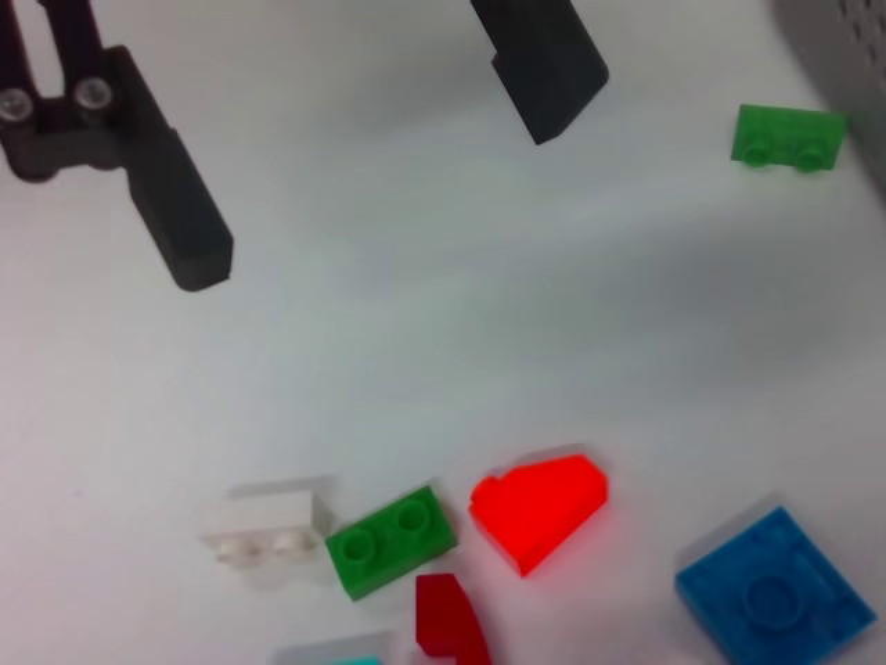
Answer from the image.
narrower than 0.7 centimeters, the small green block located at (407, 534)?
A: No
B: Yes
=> A
